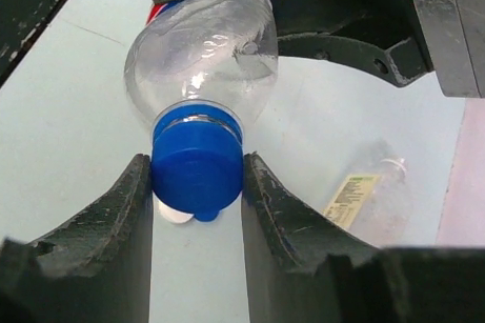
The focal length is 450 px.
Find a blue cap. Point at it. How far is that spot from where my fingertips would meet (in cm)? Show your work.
Where the fingertips would meet: at (198, 163), depth ≈ 14.9 cm
Blue cap: at (198, 161), depth ≈ 13.2 cm
Ahead = object depth − fingertip depth = 13.2 − 14.9 = -1.7 cm
Right of the fingertips ≈ 0.0 cm
Down from the fingertips ≈ -0.3 cm
Distance = √(ahead² + right² + down²) = √((-1.7)² + 0.0² + (-0.3)²) = 1.7 cm
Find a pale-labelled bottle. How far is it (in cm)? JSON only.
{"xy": [371, 198], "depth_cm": 57.2}
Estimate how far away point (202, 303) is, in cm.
48.5
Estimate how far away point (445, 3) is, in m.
0.101
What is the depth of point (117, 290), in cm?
7.0
